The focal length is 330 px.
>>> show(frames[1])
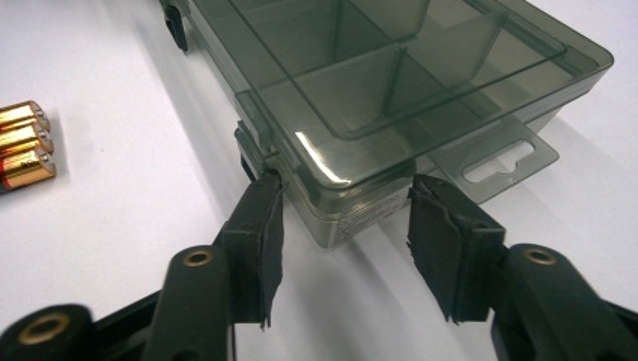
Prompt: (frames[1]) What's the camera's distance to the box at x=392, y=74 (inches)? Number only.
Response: 4.9

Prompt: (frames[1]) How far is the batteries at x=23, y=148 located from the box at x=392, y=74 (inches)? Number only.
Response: 6.0

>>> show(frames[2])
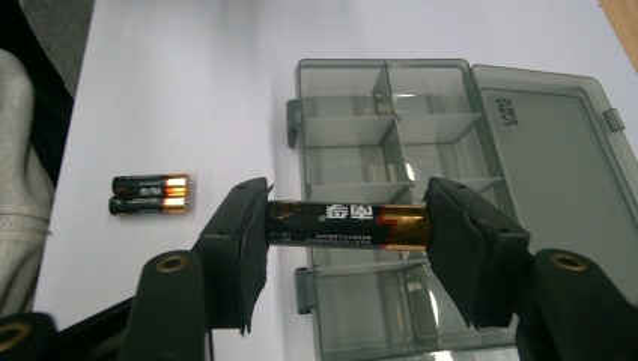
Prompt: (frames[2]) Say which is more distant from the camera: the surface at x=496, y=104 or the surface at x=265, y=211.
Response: surface at x=496, y=104

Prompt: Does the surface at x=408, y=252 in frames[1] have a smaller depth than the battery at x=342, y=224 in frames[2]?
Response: no

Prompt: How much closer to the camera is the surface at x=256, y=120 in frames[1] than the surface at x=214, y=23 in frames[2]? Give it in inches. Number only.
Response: 7.3

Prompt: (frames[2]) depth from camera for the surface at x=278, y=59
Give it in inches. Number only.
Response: 11.2

